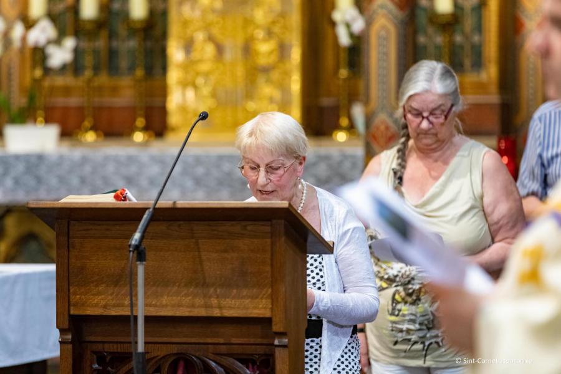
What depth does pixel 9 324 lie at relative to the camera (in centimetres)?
762

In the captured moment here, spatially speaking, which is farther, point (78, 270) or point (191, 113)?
point (191, 113)

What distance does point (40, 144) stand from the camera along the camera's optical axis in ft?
37.9

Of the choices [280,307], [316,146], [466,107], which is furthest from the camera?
[316,146]

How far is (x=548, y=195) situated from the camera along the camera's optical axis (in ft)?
23.4

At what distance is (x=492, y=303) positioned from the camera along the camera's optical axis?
2.71 metres

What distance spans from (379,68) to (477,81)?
3.33ft

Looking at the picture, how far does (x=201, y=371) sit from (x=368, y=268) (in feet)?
3.00

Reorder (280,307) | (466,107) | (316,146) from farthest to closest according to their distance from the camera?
1. (316,146)
2. (466,107)
3. (280,307)

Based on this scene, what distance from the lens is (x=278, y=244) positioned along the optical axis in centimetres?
480

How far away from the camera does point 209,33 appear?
12.4 m

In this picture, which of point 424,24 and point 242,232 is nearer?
point 242,232

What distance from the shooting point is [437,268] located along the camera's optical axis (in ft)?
9.50

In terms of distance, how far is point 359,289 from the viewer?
5598 millimetres

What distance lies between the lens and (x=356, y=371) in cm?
567

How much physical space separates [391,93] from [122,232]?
213 inches

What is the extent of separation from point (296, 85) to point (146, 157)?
1.56 meters

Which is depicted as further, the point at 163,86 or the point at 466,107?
the point at 163,86

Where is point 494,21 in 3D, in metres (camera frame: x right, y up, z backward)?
(1.36, 1.05, -10.96)

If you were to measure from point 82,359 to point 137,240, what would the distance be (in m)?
0.85

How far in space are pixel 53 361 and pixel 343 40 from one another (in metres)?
2.89

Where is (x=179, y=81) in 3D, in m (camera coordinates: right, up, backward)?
(-0.72, 0.75, -12.27)

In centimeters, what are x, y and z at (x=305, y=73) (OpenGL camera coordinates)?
(17, 80, -1227)
